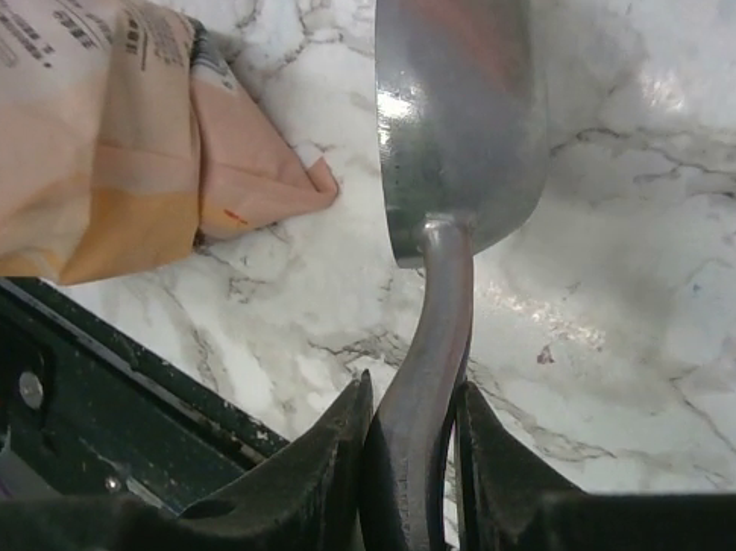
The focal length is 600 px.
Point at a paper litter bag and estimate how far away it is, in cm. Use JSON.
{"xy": [110, 138], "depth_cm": 22.4}
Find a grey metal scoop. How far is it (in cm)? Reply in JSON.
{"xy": [457, 81], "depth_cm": 13.5}
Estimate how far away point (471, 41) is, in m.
0.137
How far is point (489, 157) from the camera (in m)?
0.138
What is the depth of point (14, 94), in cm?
19.1
